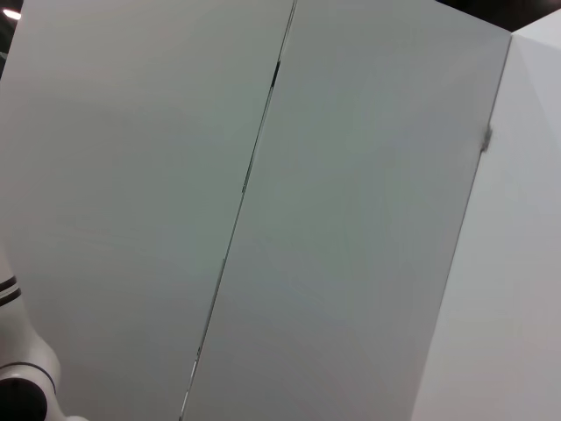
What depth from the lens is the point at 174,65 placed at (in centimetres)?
85.9

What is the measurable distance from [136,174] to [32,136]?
0.16 m

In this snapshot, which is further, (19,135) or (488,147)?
(488,147)

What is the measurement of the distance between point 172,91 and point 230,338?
0.41 metres

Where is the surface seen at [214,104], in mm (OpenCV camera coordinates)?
(-118, -176, 870)

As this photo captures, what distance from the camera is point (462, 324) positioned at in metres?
0.88

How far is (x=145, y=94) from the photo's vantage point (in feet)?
2.78

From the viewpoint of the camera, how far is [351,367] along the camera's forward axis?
90.7cm

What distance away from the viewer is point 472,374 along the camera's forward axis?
819 millimetres

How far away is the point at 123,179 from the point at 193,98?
17.1 cm

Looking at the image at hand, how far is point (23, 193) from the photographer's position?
31.98 inches

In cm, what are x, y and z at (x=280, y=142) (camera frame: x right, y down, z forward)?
(-0.9, -11.8, 89.2)

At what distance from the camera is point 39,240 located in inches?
32.13

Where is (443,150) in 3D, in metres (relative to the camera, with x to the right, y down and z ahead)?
(0.283, -0.112, 0.960)

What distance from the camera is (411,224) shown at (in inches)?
36.97

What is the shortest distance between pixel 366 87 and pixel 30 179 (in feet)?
1.86

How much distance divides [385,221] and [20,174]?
0.59 meters

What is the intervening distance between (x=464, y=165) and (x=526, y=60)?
0.686 ft

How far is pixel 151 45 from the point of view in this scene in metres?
0.85
